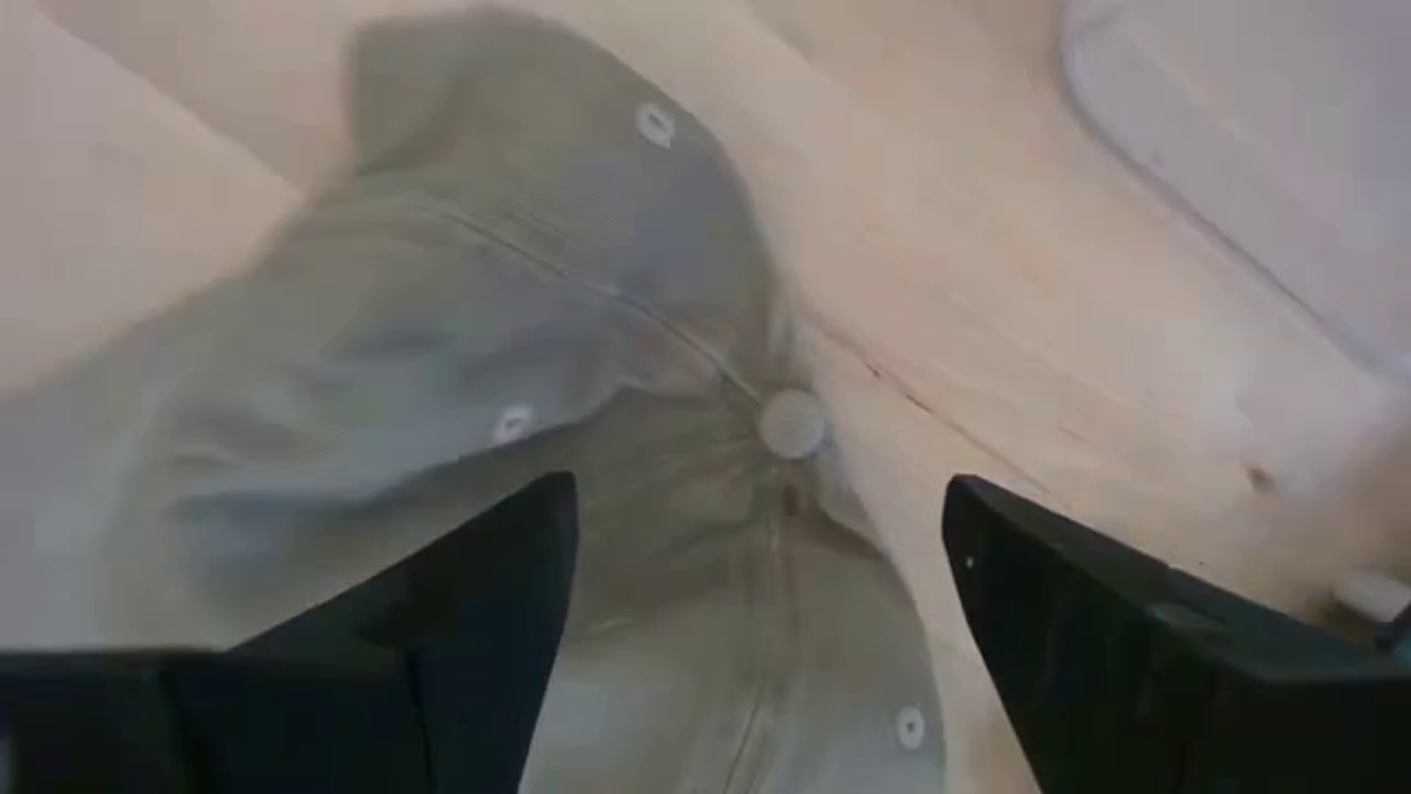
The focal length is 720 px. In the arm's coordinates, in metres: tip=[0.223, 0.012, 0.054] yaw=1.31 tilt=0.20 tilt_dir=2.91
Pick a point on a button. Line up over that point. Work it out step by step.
Button: at (790, 417)
Going straight down, the gripper lands at: (752, 432)
Error right in the image ≈ 0.009 m
Error up in the image ≈ 0.004 m
Image right, in the arm's axes = (cos(yaw), sin(yaw)) = (cos(1.31), sin(1.31)) = (0.258, 0.966)
Image up, in the arm's axes = (-sin(yaw), cos(yaw)) = (-0.966, 0.258)
Move = error right × image right + error up × image up = 0.009 × (0.258, 0.966) + 0.004 × (-0.966, 0.258) = (-0.002, 0.010) m
New position = tip + move = (0.223, 0.012) + (-0.002, 0.010) = (0.221, 0.022) m
Distance to move = √((-0.002)² + 0.010²) = 0.010 m
Lined up to begin with (within 0.02 m)? 0.010 < 0.02, so yes
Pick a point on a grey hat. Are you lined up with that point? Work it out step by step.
Grey hat: at (501, 323)
Going straight down, the gripper lands at: (752, 432)
Error right in the image ≈ -0.054 m
Error up in the image ≈ 0.027 m
Image right, in the arm's axes = (cos(yaw), sin(yaw)) = (cos(1.31), sin(1.31)) = (0.258, 0.966)
Image up, in the arm's axes = (-sin(yaw), cos(yaw)) = (-0.966, 0.258)
Move = error right × image right + error up × image up = -0.054 × (0.258, 0.966) + 0.027 × (-0.966, 0.258) = (-0.040, -0.045) m
New position = tip + move = (0.223, 0.012) + (-0.040, -0.045) = (0.183, -0.033) m
Distance to move = √((-0.040)² + (-0.045)²) = 0.060 m
Lined up (within 0.02 m)? 0.060 ≥ 0.02, so no
